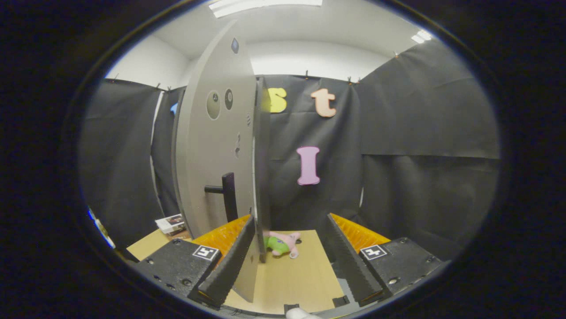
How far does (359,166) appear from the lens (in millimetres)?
1043

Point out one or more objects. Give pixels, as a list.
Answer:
- small printed box [170, 223]
- grey shoe cabinet door [212, 146]
- wooden tabletop [300, 279]

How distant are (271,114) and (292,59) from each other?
27.41 inches

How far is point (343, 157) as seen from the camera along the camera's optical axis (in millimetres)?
1042

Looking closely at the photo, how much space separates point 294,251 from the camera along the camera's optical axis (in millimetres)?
649

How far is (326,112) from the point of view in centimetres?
100.5

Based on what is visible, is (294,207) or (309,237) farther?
(294,207)

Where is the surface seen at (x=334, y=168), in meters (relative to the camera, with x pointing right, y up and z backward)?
(0.355, -0.029, -1.053)

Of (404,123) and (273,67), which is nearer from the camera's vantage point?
(404,123)

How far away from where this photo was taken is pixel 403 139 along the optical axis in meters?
0.612

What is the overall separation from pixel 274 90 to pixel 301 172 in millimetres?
749

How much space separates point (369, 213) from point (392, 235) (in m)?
0.304

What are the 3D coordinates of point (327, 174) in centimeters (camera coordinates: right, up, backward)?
(29.9, -7.8, -105.4)

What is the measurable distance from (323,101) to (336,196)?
0.858 meters

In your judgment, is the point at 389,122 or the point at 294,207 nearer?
the point at 389,122

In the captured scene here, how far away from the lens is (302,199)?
3.526 feet

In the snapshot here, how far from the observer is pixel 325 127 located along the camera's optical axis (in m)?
1.019

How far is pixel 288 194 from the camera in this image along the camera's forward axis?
106.6 cm
